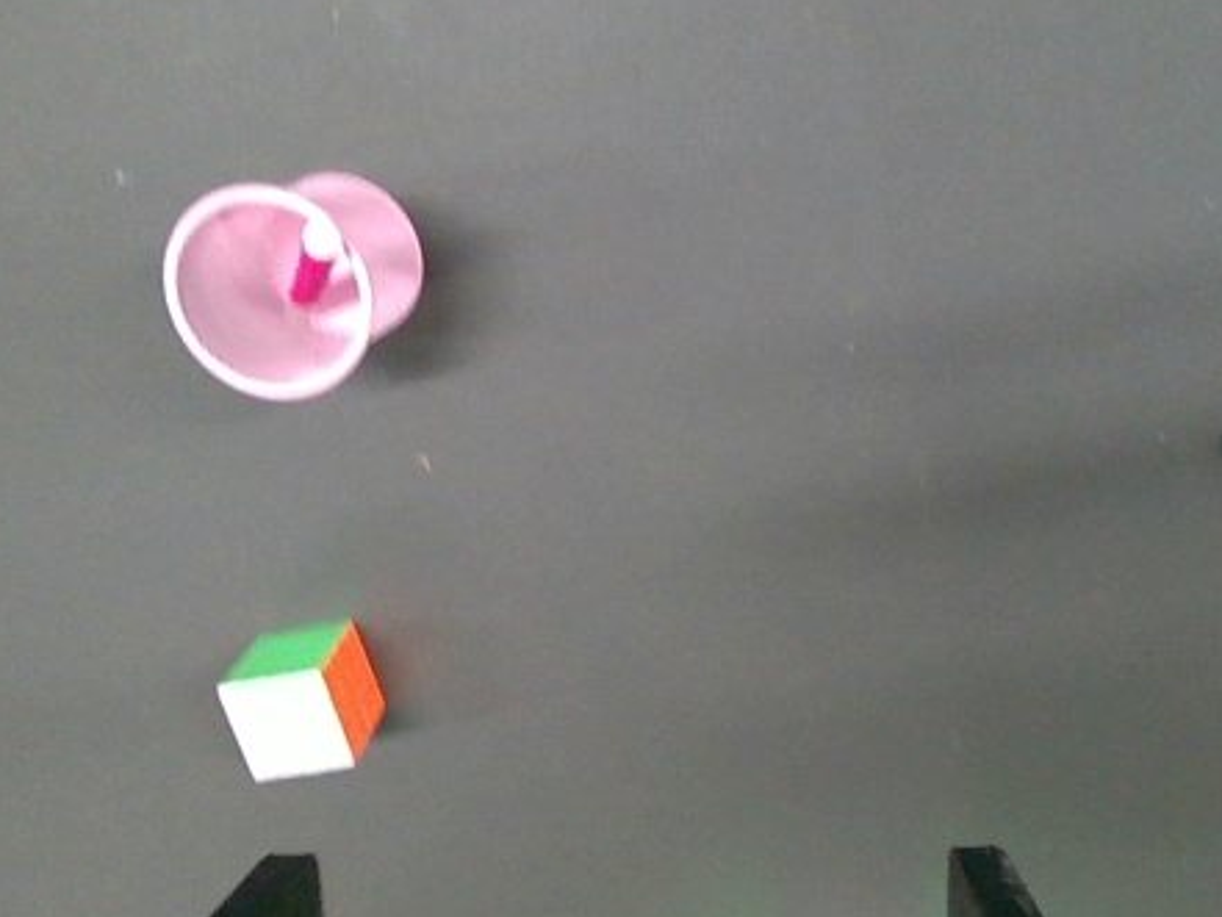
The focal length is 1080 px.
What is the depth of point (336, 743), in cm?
60.2
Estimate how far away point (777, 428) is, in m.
0.580
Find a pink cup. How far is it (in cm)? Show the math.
Location: (245, 308)
Edge pixels: (169, 305), (422, 271)
Apparent span = √((422 − 169)² + (305 − 271)²) = 255 px
Physical span ≈ 11.9 cm
Depth = focal length × physical span / apparent span = 1080 × 11.9 / 255 = 50.4 cm
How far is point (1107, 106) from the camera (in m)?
0.514
